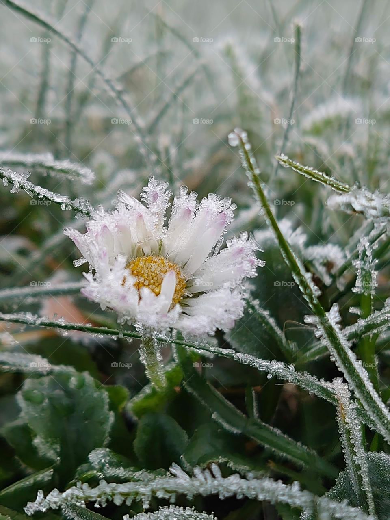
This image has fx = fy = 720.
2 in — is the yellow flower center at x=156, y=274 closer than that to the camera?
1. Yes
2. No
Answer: 2
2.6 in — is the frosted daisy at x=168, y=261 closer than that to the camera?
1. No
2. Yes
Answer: 1
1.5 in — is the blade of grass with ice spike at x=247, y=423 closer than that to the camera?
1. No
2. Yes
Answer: 1
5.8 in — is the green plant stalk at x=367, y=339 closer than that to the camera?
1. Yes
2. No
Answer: 1
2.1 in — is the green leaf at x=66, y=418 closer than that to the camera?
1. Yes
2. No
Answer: 2
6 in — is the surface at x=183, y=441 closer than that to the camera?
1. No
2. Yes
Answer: 2
